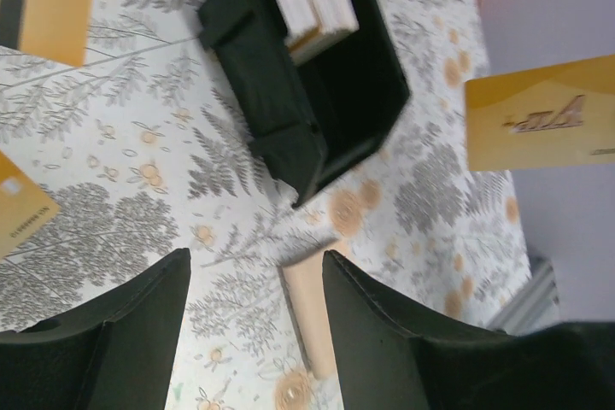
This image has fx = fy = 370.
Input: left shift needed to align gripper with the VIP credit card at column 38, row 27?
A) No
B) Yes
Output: B)
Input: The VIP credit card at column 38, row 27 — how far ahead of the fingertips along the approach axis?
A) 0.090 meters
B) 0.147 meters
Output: B)
